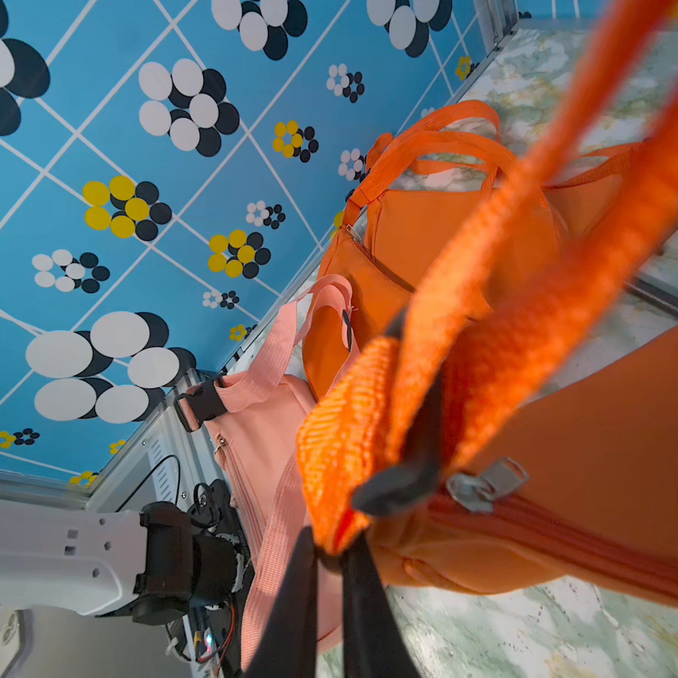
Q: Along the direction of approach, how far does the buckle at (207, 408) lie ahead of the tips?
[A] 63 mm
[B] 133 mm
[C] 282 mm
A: [C] 282 mm
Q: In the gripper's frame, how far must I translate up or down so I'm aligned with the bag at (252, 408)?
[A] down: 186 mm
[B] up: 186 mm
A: [A] down: 186 mm
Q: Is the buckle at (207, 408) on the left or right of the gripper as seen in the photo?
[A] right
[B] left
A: [B] left
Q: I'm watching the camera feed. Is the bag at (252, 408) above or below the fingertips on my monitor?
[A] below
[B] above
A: [B] above
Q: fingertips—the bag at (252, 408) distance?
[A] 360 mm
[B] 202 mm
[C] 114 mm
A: [A] 360 mm
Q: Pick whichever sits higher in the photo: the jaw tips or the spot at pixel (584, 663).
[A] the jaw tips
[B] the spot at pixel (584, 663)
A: [A] the jaw tips
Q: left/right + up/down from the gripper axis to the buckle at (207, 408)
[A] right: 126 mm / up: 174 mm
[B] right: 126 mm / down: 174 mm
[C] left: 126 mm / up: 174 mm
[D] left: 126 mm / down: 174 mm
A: [D] left: 126 mm / down: 174 mm
